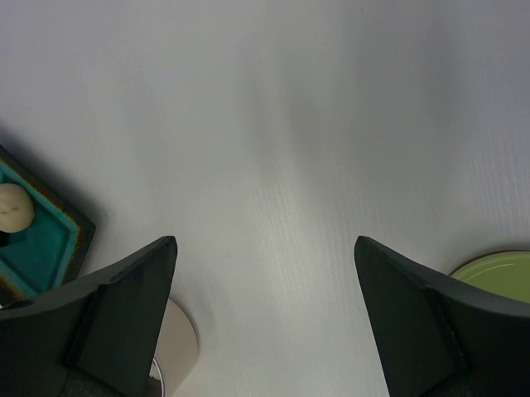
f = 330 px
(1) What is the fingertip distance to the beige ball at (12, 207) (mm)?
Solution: Something like 361mm.
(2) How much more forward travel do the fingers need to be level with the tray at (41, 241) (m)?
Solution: 0.14m forward.
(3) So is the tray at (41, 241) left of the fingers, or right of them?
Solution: Left!
